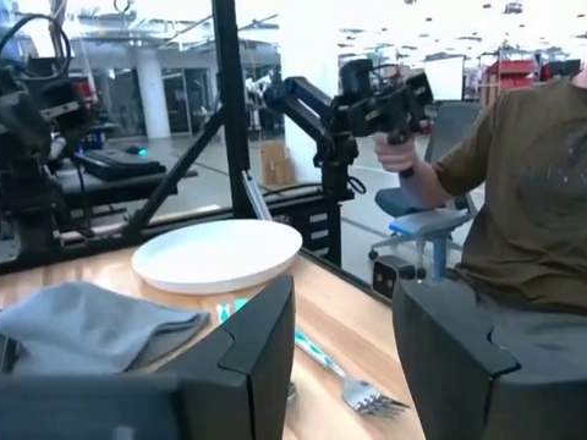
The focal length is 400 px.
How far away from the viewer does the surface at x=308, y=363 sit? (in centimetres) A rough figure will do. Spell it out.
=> Thirty-eight centimetres.
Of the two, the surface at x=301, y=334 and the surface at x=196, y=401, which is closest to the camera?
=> The surface at x=196, y=401.
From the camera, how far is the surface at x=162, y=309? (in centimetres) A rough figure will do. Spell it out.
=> Forty-six centimetres.
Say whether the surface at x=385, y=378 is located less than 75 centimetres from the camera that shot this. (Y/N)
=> Y.
